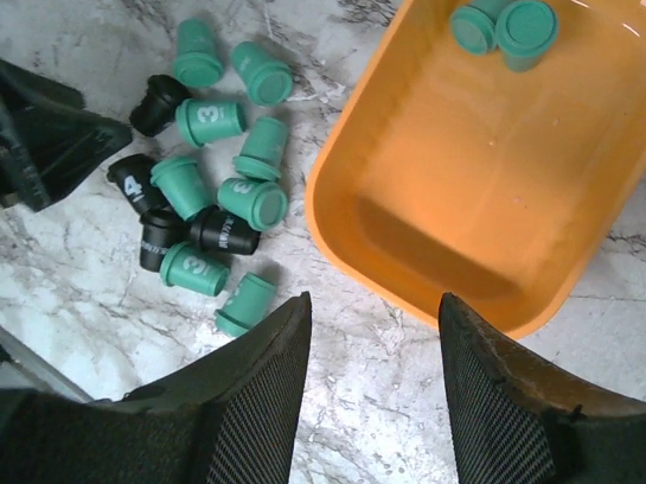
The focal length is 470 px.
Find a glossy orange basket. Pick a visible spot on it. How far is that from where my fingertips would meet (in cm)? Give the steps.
Where the fingertips would meet: at (364, 309), depth ≈ 14.9 cm
Glossy orange basket: at (469, 178), depth ≈ 32.4 cm
Forward = object depth - fingertip depth = 32.4 - 14.9 = 17.5 cm
Right of the fingertips ≈ 6.7 cm
Down from the fingertips ≈ -7.0 cm
Total distance = √(forward² + right² + down²) = √(17.5² + 6.7² + (-7.0)²) = 20.0 cm
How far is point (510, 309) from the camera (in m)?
0.302
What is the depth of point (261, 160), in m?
0.327
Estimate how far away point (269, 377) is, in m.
0.094
